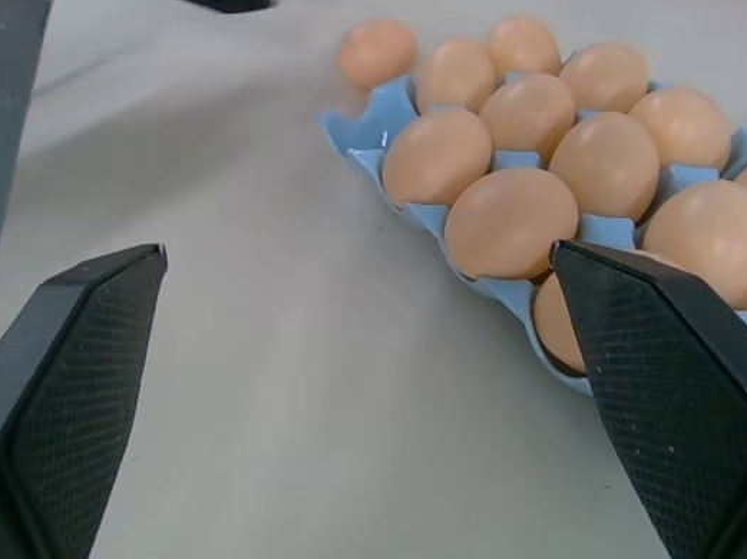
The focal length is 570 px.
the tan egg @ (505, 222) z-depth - 19 centimetres.
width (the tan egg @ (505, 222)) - 4 centimetres.
